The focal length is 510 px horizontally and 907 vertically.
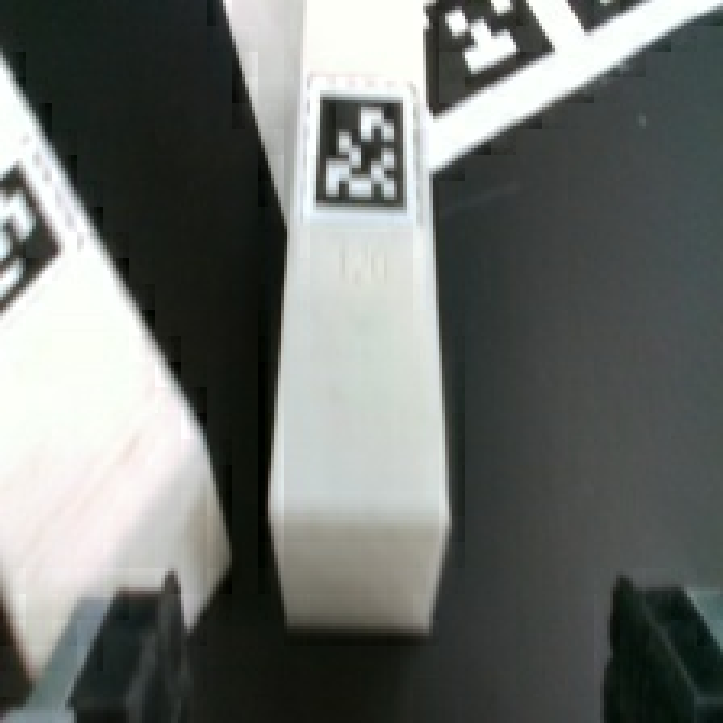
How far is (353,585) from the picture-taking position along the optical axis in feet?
0.32

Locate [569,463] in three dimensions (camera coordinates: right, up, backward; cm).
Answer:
(4.8, -1.4, -12.1)

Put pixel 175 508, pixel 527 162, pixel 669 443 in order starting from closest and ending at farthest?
pixel 175 508, pixel 669 443, pixel 527 162

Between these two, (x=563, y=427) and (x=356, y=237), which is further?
(x=563, y=427)

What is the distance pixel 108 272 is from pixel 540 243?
4.30 inches

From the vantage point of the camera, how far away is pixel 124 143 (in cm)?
15.5

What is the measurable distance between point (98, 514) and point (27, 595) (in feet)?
0.04

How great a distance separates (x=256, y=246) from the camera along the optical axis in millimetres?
142

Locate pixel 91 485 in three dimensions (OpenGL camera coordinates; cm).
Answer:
(-4.7, -1.2, -8.7)

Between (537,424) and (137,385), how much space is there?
0.09m

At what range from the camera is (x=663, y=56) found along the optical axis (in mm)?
172

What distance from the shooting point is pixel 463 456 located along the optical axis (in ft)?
0.40

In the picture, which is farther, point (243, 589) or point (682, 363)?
point (682, 363)

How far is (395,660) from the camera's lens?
4.16 inches

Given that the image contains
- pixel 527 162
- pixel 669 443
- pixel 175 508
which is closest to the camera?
pixel 175 508

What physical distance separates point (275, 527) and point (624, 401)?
0.09m

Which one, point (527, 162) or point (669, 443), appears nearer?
point (669, 443)

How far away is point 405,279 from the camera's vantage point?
100mm

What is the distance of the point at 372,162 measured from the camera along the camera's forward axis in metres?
0.11

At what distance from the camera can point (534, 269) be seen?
141 millimetres

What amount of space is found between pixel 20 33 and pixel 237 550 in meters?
0.14

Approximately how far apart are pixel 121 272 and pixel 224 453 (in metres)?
0.04

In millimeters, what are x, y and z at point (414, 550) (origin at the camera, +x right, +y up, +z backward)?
(8, -19, -89)
